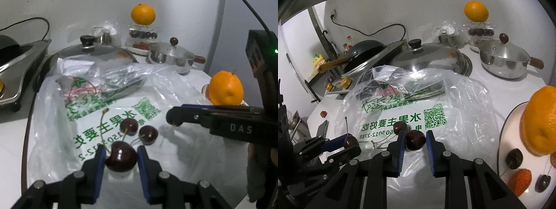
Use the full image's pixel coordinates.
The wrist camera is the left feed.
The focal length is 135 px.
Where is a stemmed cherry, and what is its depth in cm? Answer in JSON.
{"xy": [121, 161], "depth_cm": 10.3}
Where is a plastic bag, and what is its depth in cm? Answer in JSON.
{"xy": [99, 96], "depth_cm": 24.5}
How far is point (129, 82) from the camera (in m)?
0.24
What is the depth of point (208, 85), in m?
0.27
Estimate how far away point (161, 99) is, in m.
0.26
